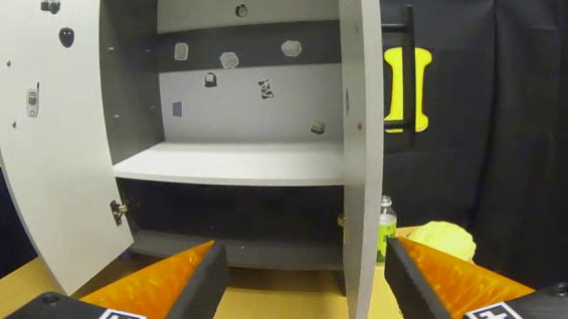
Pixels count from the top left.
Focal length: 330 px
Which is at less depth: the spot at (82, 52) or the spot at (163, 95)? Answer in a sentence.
Of the spot at (82, 52) and the spot at (163, 95), the camera is closer to the spot at (82, 52).
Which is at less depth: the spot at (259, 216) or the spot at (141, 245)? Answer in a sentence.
Of the spot at (259, 216) and the spot at (141, 245), the camera is closer to the spot at (141, 245).
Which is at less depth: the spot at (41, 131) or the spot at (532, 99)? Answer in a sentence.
Of the spot at (41, 131) and the spot at (532, 99), the camera is closer to the spot at (41, 131).
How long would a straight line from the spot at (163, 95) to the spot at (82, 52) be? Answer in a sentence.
The spot at (163, 95) and the spot at (82, 52) are 334 mm apart.
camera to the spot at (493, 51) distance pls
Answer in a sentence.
From the lens, the spot at (493, 51) is about 818 mm away.
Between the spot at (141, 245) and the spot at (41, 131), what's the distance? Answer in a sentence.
The estimated distance from the spot at (41, 131) to the spot at (141, 245) is 370 mm.
